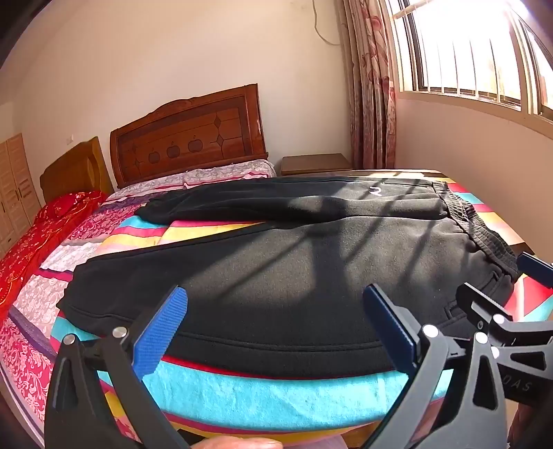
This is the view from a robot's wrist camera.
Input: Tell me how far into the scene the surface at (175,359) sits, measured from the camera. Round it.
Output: 18 centimetres
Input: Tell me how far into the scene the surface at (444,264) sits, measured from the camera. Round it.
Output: 22 centimetres
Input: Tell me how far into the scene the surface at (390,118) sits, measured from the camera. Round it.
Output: 96 centimetres
